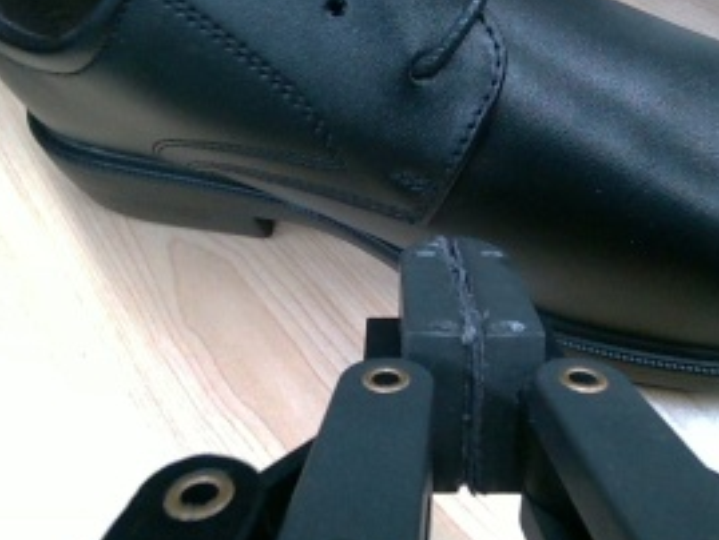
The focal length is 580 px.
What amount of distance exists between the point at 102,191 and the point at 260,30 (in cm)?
10.4

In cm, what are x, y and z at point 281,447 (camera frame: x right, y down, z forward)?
(-2.1, 4.9, 16.5)

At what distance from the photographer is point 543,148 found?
100 millimetres

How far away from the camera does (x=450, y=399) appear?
8.0cm

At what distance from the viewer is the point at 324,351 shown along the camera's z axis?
17.4 cm

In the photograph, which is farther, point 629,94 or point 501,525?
point 501,525

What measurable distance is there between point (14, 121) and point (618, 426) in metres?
0.268

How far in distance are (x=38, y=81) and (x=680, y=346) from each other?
6.54 inches

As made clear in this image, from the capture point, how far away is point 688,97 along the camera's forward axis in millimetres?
106

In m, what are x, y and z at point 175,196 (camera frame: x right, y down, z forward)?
(-0.058, -0.023, 0.188)

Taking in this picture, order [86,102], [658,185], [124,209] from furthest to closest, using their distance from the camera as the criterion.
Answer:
[124,209]
[86,102]
[658,185]

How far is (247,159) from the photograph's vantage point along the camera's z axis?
142mm

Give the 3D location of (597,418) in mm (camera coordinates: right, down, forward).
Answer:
(27, 16, 63)

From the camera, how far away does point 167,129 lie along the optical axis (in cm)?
14.1

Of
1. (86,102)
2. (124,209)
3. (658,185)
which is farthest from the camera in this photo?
(124,209)

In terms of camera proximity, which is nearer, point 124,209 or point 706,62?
point 706,62

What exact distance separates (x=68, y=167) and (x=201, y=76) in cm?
9.3

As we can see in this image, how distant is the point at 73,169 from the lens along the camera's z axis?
0.194 m

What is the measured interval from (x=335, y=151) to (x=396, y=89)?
19mm

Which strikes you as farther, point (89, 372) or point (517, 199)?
point (89, 372)

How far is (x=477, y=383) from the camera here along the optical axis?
78 mm

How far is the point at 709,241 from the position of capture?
0.098m

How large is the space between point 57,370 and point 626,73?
18.3cm
